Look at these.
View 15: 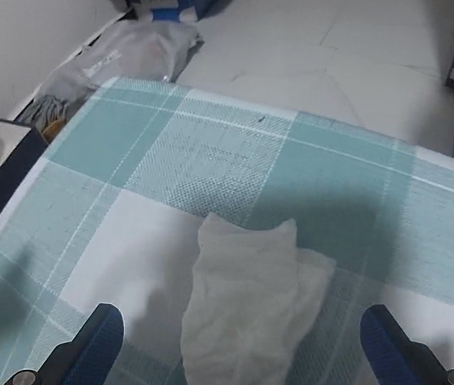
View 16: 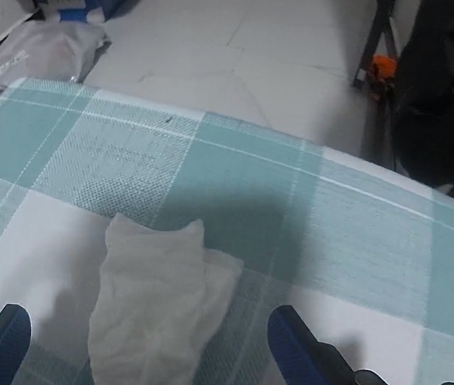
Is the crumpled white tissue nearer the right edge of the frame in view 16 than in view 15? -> no
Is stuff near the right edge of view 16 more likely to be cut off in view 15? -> yes
